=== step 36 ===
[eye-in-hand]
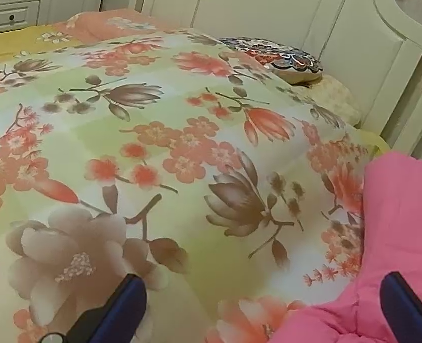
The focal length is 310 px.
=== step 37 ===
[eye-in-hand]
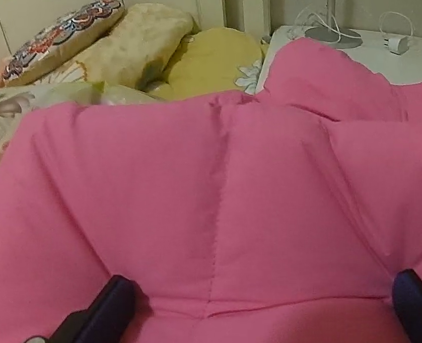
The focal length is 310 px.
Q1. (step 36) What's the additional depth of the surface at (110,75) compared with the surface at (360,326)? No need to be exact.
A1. 15 centimeters

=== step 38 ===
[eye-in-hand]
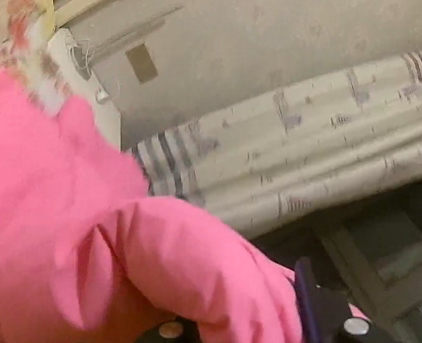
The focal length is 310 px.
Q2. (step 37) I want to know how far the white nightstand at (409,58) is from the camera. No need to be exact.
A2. 61 centimeters

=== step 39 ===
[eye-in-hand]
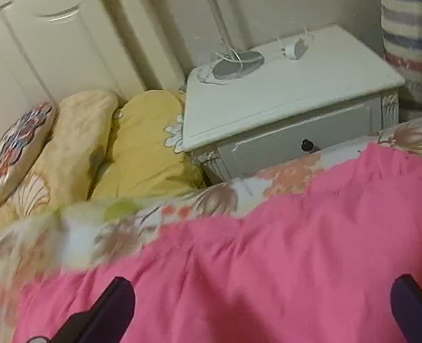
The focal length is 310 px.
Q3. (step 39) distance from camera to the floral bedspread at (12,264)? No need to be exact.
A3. 32 centimeters

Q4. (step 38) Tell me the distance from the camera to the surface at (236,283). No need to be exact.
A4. 9 centimeters

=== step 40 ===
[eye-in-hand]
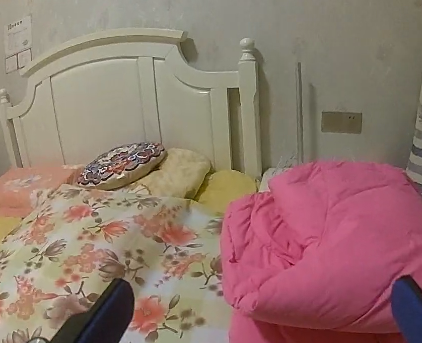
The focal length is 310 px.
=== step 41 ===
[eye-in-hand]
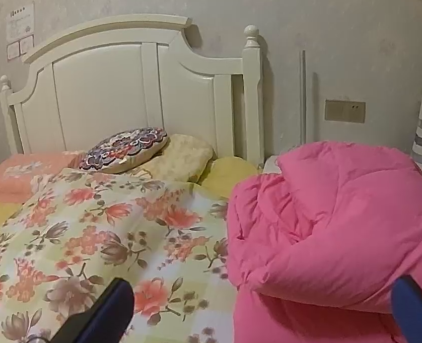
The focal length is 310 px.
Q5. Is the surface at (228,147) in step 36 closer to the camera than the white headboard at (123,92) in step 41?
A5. yep

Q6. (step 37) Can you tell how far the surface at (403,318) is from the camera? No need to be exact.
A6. 8 centimeters

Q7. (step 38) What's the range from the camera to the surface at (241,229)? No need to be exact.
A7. 98 centimeters

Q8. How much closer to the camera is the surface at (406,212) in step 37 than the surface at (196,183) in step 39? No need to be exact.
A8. 60 centimeters

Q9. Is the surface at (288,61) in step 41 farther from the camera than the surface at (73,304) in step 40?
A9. yep

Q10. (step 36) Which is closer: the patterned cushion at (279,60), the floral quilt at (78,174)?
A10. the floral quilt

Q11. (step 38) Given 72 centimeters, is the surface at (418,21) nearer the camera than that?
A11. nope

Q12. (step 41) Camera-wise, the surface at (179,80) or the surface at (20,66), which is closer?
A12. the surface at (179,80)

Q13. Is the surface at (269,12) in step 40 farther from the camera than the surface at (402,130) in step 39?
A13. yep

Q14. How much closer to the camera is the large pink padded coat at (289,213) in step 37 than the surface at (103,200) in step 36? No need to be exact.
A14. 7 centimeters

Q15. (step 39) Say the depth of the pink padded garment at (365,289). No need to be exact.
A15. 12 centimeters

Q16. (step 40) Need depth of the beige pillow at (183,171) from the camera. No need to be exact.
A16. 120 centimeters

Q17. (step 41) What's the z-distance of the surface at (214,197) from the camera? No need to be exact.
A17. 71 centimeters

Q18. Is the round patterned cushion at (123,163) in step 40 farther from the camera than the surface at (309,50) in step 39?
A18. yep

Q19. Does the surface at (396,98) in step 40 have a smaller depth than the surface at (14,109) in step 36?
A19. nope

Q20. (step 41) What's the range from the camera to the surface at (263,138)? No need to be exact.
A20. 131 centimeters

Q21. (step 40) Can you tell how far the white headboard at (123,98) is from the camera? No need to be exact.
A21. 139 centimeters

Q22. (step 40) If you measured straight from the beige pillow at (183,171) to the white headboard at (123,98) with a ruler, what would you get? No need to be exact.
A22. 50 centimeters

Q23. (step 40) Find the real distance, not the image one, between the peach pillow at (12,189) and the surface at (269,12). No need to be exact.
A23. 142 centimeters

